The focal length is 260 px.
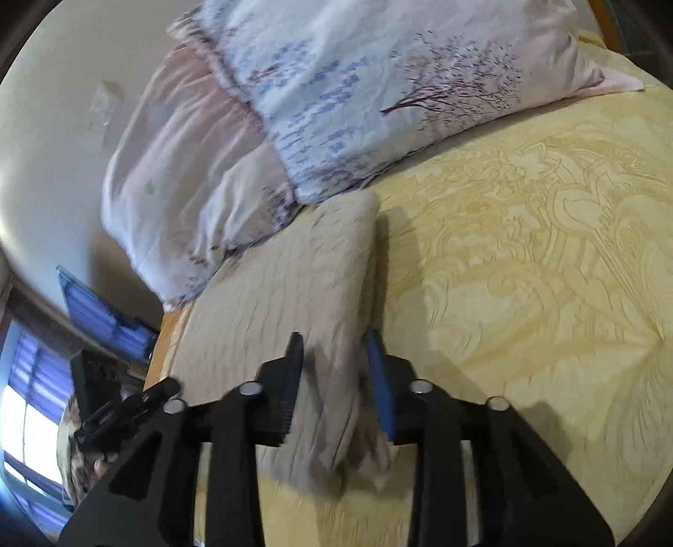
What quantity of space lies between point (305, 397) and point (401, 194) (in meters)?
0.189

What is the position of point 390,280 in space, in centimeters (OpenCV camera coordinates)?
(4.0, 0.5, 18.4)

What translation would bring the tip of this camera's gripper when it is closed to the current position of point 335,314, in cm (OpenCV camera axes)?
(-0.1, -1.5, 0.6)

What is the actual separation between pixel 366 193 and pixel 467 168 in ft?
0.301

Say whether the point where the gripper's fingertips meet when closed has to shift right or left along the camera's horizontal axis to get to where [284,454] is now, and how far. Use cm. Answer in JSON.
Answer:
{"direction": "left", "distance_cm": 2.8}

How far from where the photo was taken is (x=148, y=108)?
255 millimetres

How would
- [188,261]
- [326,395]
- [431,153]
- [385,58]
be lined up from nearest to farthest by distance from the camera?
[326,395], [385,58], [431,153], [188,261]

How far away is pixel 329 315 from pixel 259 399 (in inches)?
2.64

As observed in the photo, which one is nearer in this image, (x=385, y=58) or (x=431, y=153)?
(x=385, y=58)

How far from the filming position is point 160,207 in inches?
13.66

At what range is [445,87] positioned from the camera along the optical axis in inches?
6.51

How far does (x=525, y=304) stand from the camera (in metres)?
0.110

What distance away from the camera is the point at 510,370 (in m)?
0.099

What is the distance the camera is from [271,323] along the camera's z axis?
16.7 centimetres

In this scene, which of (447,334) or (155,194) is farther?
(155,194)

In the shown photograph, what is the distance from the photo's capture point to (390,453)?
0.113 metres

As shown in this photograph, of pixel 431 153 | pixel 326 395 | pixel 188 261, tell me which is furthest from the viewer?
pixel 188 261

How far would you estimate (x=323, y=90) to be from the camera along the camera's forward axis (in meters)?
0.207

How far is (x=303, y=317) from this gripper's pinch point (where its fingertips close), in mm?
30

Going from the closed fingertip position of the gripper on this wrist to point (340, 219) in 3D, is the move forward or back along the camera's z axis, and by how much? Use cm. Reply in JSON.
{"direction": "forward", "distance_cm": 5.9}

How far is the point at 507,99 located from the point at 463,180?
0.099 metres

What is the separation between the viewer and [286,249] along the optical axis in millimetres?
212

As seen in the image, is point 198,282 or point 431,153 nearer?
point 431,153

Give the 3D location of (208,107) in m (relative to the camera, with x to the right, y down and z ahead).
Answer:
(-0.175, -0.228, 0.271)

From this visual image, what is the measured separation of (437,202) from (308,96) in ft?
0.542

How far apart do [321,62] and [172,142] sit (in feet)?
0.820

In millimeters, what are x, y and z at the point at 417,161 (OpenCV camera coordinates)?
(83, -115, 239)
